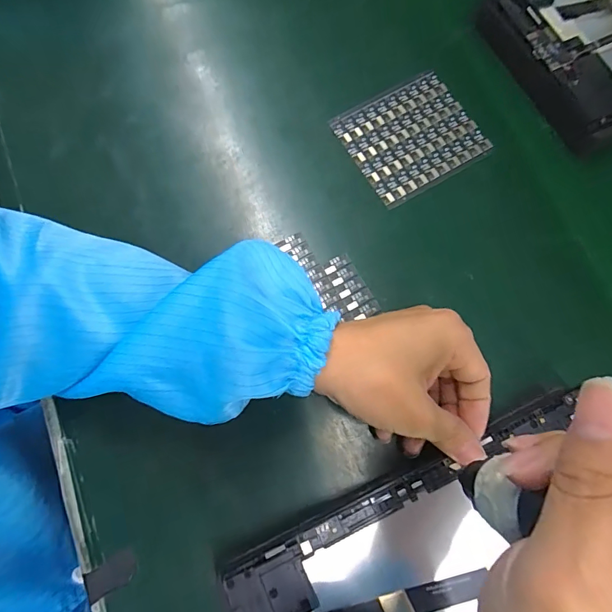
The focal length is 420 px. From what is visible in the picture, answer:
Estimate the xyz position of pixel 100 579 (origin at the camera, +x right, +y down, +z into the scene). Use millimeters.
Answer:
(-123, 164, 249)

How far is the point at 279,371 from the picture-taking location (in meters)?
0.202

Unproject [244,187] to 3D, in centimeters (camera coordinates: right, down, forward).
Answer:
(-4.6, -8.9, 31.2)

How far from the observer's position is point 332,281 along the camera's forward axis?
11.56 inches

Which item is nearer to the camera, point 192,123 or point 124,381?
point 124,381

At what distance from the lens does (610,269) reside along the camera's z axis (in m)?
0.316

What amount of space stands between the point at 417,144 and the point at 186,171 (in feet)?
0.582

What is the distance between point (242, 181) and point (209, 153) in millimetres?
35

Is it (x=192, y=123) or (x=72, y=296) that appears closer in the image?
(x=72, y=296)

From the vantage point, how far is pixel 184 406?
0.702 feet

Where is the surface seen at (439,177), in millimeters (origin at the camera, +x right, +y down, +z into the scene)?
(100, -96, 313)

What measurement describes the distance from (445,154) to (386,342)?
0.182 metres

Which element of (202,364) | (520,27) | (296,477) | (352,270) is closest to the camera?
(202,364)

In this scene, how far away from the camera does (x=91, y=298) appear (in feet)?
0.709

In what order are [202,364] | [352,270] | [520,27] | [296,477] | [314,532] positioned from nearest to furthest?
[202,364] < [314,532] < [296,477] < [352,270] < [520,27]

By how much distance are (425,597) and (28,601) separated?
0.720 ft

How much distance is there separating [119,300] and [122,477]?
0.405ft

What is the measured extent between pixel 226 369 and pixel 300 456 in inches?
4.07

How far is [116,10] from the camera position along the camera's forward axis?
356 mm

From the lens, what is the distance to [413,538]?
28.6cm

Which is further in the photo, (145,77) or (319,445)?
(145,77)

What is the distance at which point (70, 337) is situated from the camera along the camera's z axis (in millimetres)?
215

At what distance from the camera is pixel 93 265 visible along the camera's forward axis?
0.732ft
